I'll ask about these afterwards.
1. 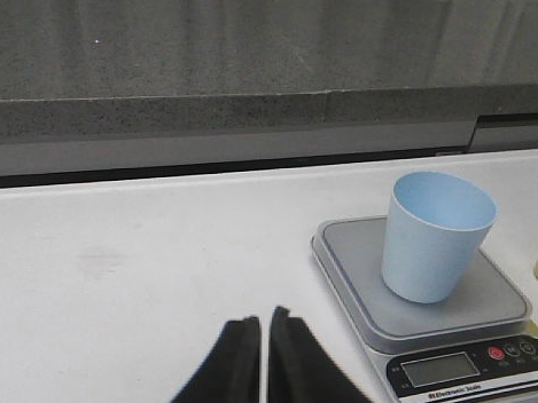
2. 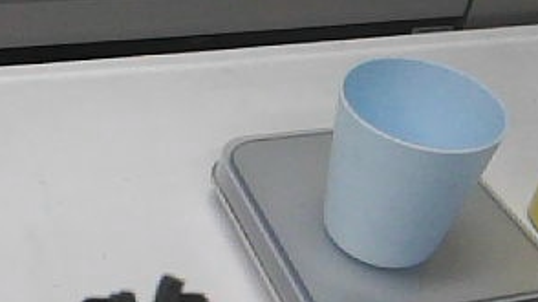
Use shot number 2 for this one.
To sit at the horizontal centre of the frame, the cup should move left.
